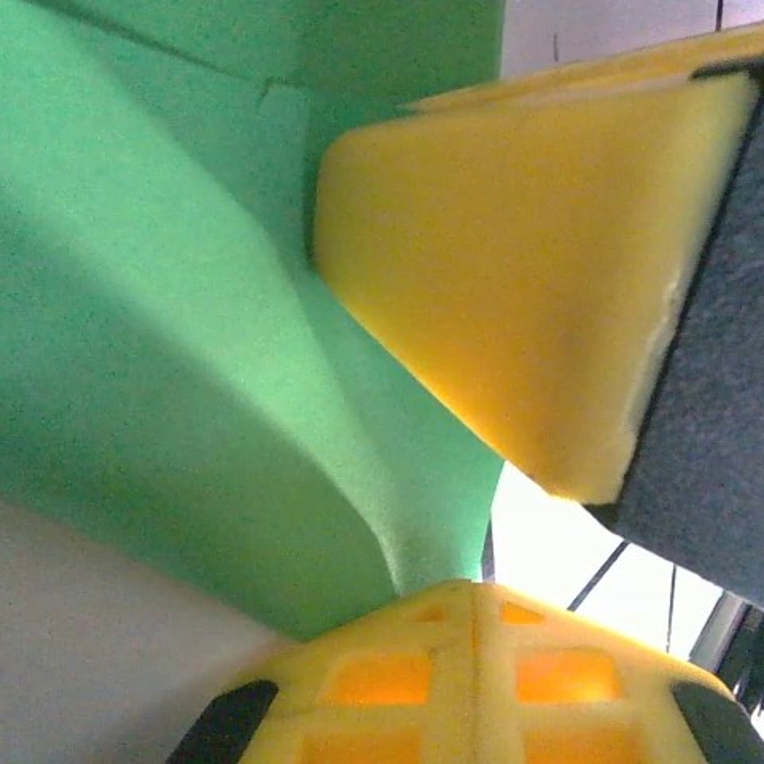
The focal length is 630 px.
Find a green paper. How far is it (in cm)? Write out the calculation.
Location: (163, 382)
Edges: (224, 75), (224, 597)
Span in the image = 597 − 75 = 522 px
True span ≈ 5.1 cm
Distance = focal length × true span ÷ span in the image = 630 × 5.1 ÷ 522 = 6.2 cm
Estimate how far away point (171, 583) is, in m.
0.061
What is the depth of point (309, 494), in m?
0.073
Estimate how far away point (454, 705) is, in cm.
6.0
